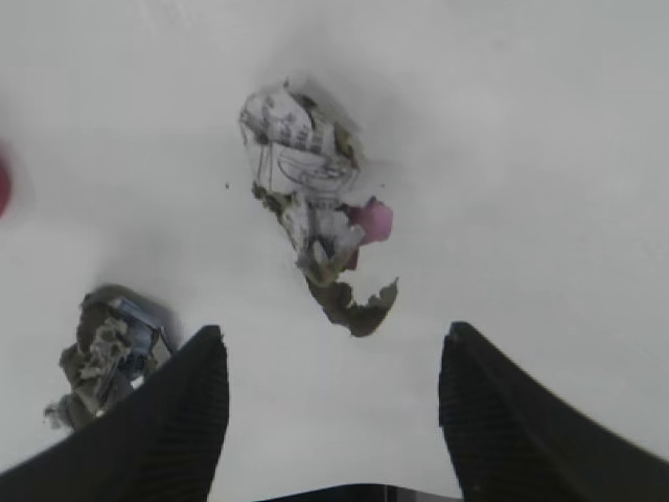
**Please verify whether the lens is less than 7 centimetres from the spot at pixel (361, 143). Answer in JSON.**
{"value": false}

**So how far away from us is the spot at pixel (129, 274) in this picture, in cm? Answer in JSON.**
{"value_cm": 17.4}

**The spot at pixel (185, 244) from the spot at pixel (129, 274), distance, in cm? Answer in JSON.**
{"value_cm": 2.3}

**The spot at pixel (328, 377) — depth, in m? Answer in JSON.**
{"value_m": 0.193}

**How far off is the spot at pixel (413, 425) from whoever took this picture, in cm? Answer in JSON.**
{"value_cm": 20.3}

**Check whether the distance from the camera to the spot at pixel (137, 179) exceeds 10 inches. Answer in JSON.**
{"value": false}

